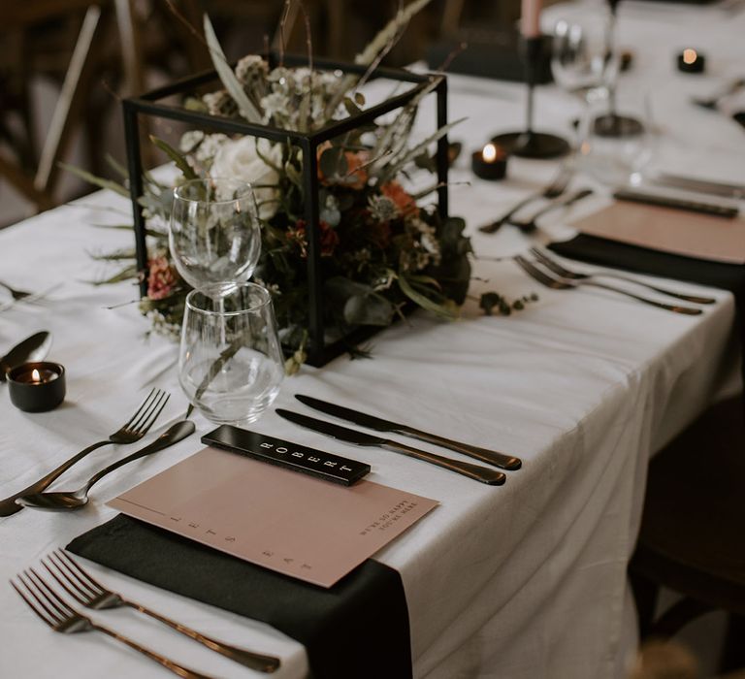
Find the distance between the black dinner fork near (115, 599) and the camera. Measure in centimetres. around 103.7 cm
Could you work out the distance between the black dinner fork near (115, 599) and the blush pink menu card near (274, 512) in centimetres? around 13.3 cm
Estimate the camera's range to the stemless tumbler glass near (230, 352). Measure in centimetres. around 117.8 cm
Looking at this photo, what's the depth of the black place name card near (287, 454) in centimetres? around 117.5 cm
Work out whether the black candlestick holder near (529, 135) or the blush pink menu card near (274, 512) is the more distant one. the black candlestick holder
is the point at (121, 240) nearer to camera compared to the black knife near (396, 447)
(Y/N) N
